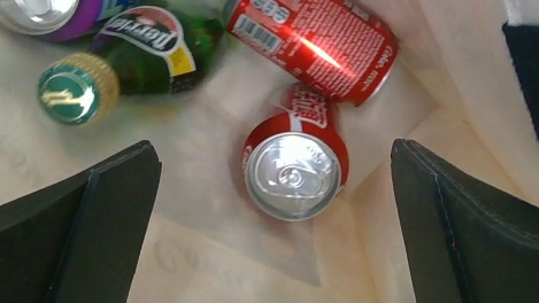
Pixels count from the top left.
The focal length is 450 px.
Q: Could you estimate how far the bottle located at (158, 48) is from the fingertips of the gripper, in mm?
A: About 107 mm
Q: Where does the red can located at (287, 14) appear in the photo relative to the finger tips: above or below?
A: Above
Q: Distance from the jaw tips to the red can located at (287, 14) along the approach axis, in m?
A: About 0.138 m
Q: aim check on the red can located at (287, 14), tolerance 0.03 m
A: No
